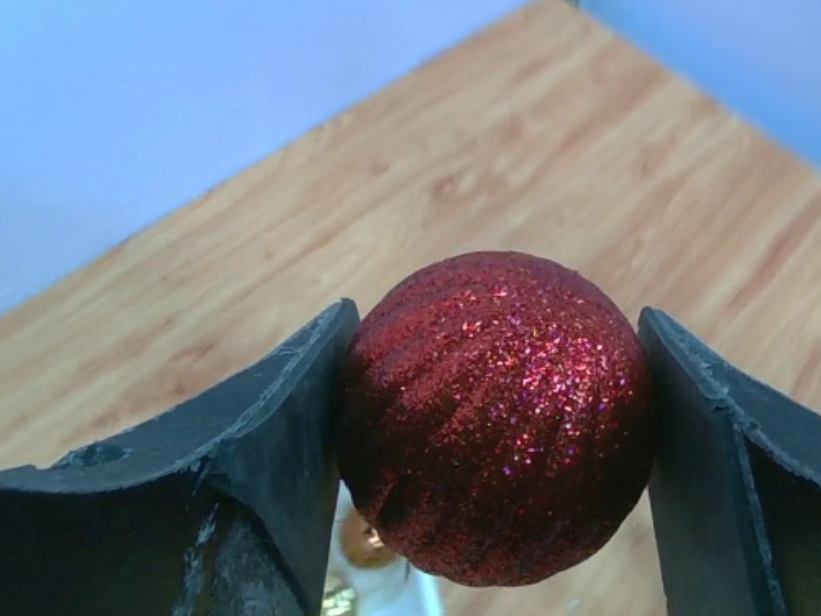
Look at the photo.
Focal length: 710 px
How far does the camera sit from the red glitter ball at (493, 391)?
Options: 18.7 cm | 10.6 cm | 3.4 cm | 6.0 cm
10.6 cm
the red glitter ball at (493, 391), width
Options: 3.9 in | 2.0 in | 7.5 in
2.0 in
